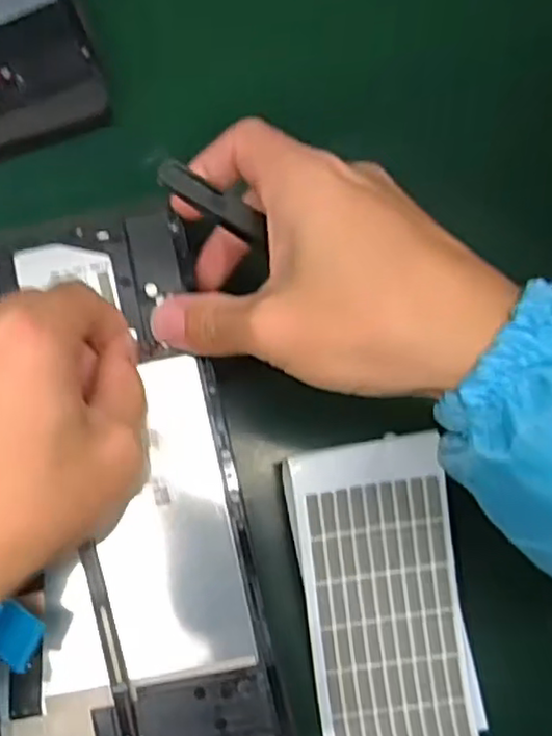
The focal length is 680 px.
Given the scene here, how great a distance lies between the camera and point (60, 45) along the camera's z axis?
349 millimetres

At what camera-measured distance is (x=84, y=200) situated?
1.157 feet

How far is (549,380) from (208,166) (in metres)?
0.151

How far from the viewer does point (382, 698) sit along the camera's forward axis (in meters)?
0.319

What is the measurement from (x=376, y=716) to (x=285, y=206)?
0.234m

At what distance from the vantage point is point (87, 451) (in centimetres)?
20.9

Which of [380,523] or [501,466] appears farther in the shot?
[380,523]

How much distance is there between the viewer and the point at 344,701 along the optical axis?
316mm

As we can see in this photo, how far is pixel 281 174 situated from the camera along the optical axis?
0.247 meters

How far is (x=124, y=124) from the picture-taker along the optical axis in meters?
0.377

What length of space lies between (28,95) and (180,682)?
0.291 m

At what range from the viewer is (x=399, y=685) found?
32.2cm

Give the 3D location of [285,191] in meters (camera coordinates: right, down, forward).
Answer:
(0.000, -0.058, 0.243)

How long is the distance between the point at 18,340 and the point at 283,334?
0.287 feet

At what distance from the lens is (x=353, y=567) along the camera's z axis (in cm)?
31.9

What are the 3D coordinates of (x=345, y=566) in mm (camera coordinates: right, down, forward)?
(29, 93, 318)

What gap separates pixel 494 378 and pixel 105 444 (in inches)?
4.69

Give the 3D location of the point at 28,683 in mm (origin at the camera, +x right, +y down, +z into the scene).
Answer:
(-101, 129, 253)
